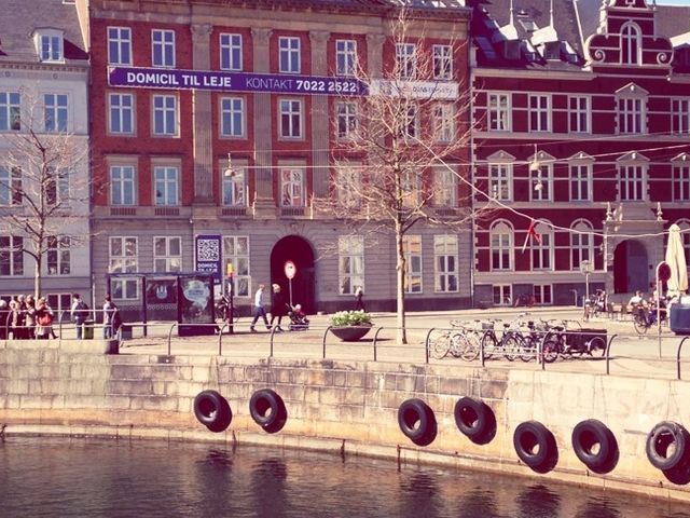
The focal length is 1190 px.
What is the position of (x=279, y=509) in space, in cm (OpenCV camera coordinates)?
(-147, 564, 2677)

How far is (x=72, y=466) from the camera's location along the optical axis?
3282 cm

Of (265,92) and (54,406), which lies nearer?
(54,406)

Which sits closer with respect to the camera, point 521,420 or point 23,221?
point 521,420

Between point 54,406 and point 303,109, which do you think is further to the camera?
point 303,109

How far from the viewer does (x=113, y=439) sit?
3748cm

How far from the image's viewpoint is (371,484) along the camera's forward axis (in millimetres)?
29849

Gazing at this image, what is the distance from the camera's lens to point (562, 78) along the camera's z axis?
203ft

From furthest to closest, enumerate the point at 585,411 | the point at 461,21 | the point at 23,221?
the point at 461,21
the point at 23,221
the point at 585,411

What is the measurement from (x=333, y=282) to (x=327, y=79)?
9900mm

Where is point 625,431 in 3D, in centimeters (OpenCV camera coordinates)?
(662, 405, 2818)

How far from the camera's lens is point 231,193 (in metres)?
56.9

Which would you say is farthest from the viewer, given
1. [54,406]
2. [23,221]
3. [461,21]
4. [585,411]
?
[461,21]

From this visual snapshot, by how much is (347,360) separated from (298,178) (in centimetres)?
2450

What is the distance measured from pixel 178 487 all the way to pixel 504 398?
8.64 meters

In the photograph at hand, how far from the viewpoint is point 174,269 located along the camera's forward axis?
5621 centimetres

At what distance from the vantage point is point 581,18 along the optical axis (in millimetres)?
66149

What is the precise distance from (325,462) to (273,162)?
26.3 metres

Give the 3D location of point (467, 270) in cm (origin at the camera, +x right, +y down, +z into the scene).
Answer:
(618, 57, 6015)

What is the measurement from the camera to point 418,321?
50.1m

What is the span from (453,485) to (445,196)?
105 ft

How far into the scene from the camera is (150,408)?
3754cm

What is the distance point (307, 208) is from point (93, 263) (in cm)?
1056
